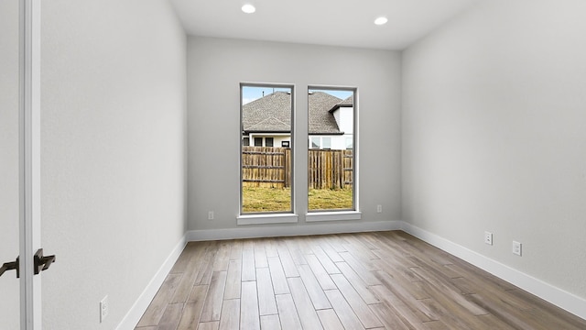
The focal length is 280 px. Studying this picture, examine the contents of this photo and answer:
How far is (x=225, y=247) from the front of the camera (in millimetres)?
3533

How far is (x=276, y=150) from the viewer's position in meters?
4.18

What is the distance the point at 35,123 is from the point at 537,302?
327 centimetres

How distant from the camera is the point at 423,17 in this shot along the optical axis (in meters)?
3.28

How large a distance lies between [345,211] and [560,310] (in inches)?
99.7

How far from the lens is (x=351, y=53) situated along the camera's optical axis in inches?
163

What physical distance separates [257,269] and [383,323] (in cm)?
134

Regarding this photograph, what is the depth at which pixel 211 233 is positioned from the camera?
3.82m

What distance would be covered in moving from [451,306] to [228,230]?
2.73 m

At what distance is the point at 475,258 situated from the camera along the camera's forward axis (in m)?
2.95

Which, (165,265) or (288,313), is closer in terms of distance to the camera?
(288,313)

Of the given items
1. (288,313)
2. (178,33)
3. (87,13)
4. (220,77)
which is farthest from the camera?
(220,77)

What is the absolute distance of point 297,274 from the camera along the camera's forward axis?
272cm

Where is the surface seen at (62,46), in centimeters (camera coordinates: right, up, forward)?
(-97, 50, 118)

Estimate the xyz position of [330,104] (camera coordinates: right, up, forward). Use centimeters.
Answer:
(58, 91, 425)

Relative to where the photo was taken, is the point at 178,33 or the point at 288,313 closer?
the point at 288,313

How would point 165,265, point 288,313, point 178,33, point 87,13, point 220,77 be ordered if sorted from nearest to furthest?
point 87,13
point 288,313
point 165,265
point 178,33
point 220,77

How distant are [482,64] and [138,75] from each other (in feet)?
10.4

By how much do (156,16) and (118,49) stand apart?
3.02 feet

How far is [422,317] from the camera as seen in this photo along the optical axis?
199 cm

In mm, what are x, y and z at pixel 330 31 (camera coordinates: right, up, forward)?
(480, 1725, 3629)

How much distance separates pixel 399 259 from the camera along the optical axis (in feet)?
10.2

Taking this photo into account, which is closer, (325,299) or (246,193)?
(325,299)
